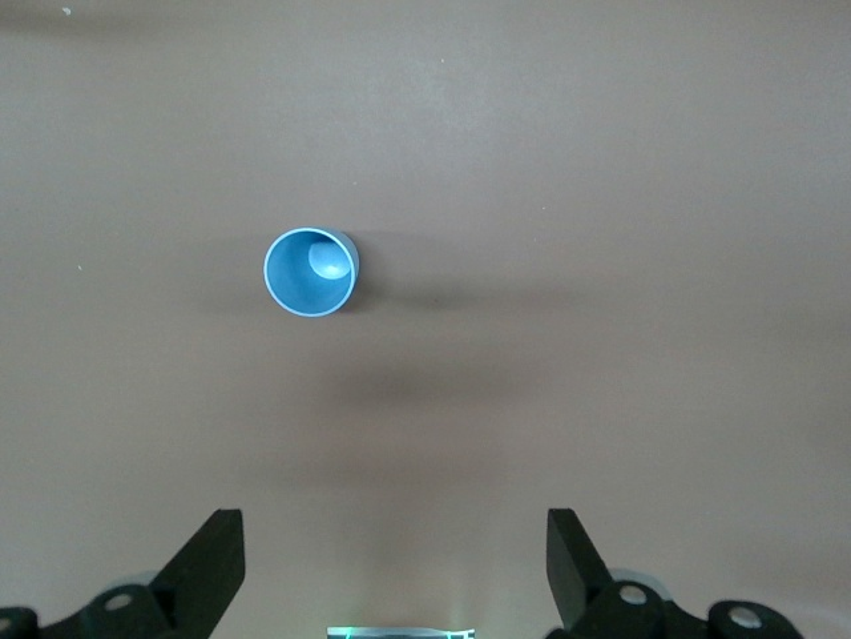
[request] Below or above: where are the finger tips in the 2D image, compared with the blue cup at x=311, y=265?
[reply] The finger tips appear below the blue cup at x=311, y=265 in the 2D image.
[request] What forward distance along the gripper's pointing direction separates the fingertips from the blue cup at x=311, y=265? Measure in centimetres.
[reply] Still 38.6 cm.
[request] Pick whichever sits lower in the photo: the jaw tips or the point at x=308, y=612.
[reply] The point at x=308, y=612 is lower in the photo.
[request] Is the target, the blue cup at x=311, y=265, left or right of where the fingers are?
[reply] Left for the blue cup at x=311, y=265.
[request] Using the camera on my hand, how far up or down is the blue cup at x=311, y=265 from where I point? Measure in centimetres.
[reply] Target offset 9.1 cm up.
